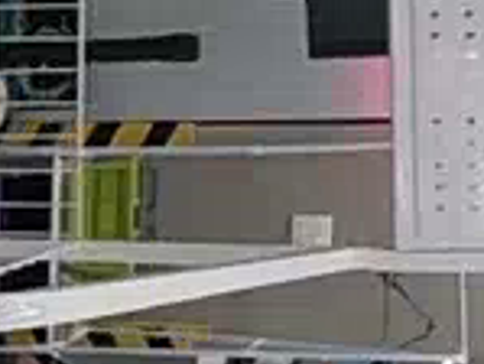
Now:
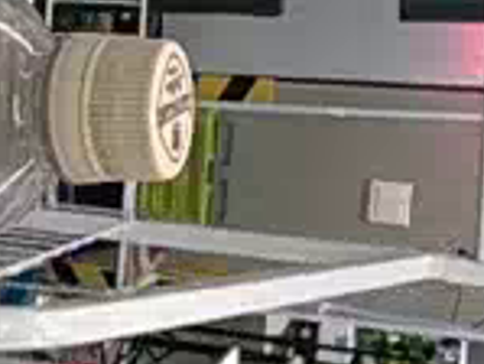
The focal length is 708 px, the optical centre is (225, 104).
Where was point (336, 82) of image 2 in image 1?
[253, 122]
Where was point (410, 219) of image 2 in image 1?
[332, 242]
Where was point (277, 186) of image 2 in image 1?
[203, 228]
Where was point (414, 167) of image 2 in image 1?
[331, 199]
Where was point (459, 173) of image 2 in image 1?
[375, 202]
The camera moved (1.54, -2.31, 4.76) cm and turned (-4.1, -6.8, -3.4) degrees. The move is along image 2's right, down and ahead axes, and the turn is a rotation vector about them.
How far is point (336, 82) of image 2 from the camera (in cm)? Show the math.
Match in image 1: (253, 122)
Lens distortion: small
Corrected for the turn = (253, 122) rotated by (4.1, 6.8, 3.4) degrees = (338, 75)
Shift in y = 75 - 82 = -7 px, too small to triangulate
Depth by eye ≈ 217.9 cm
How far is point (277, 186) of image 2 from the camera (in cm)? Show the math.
Match in image 1: (203, 228)
Lens distortion: small
Corrected for the turn = (203, 228) rotated by (4.1, 6.8, 3.4) degrees = (281, 178)
Shift in y = 178 - 186 = -8 px, too small to triangulate
Depth by eye ≈ 215.8 cm
